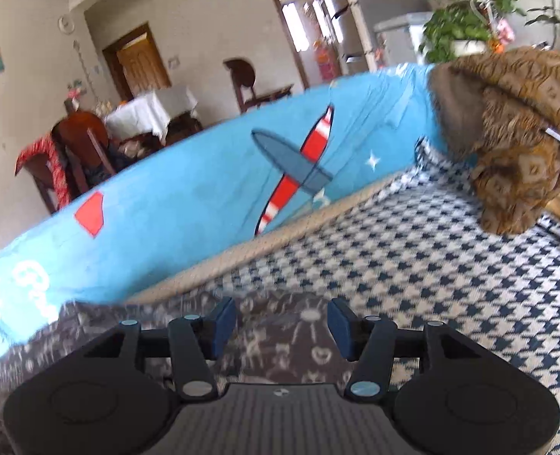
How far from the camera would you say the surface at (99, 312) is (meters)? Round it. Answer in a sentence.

The camera is separated from the surface at (99, 312) by 0.24 m.

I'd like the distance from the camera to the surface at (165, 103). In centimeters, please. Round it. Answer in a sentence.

From where the picture was taken, the surface at (165, 103) is about 166 cm away.

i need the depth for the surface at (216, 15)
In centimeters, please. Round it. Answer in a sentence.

Along the camera's viewing axis, the surface at (216, 15) is 298 cm out.

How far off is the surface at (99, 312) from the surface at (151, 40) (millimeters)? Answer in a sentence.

A string stretched from the surface at (151, 40) to the surface at (99, 312) would measure 4260 mm.

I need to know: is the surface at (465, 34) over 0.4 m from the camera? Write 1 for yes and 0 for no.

1

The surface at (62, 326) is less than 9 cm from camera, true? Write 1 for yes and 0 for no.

0

